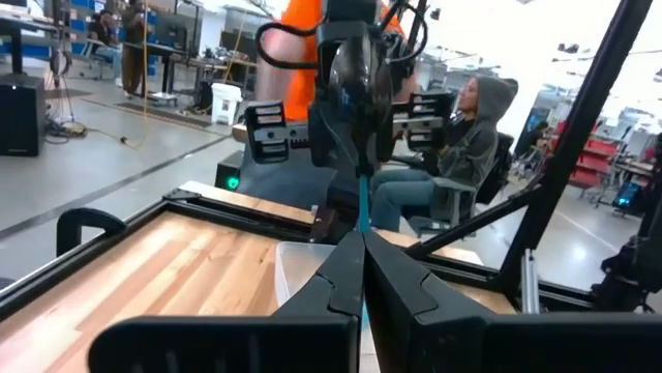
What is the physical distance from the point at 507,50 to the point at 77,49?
20.566 ft

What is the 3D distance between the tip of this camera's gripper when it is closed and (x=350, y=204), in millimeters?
549

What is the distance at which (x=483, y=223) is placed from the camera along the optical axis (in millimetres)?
660

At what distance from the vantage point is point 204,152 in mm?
4073

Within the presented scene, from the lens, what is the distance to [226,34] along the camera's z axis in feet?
16.05

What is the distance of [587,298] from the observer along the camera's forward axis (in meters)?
0.72

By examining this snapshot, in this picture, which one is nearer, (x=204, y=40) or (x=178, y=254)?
(x=178, y=254)

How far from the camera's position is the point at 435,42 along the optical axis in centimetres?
470.1

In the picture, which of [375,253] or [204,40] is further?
[204,40]

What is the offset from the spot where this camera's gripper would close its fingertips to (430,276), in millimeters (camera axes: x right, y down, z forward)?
(11, 0, -36)

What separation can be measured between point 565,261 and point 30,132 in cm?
497.2

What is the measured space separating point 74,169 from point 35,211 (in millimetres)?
831

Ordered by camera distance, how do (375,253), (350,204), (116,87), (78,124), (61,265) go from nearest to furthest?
(375,253), (61,265), (350,204), (78,124), (116,87)

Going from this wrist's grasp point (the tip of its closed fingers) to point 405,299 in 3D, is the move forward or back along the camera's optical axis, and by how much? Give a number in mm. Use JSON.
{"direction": "back", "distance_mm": 46}

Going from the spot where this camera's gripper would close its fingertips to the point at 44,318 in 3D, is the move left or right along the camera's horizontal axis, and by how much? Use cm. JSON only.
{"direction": "left", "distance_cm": 34.9}

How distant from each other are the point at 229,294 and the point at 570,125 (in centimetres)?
65.1

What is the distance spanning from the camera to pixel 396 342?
69mm

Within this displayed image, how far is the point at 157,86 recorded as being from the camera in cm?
528.3

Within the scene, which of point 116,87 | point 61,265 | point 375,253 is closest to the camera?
point 375,253

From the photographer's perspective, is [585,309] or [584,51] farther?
[584,51]

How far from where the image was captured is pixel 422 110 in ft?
1.03

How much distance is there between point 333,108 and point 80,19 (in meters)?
5.77

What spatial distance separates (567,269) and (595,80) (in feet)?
10.11

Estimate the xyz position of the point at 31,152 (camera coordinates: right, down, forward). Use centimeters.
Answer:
(-263.8, -31.6, 289.6)

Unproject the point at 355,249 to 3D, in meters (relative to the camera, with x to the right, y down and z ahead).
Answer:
(0.006, 0.016, 0.090)

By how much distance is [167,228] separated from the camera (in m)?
0.64

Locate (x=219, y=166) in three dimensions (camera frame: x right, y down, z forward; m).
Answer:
(-0.759, -0.152, 2.239)
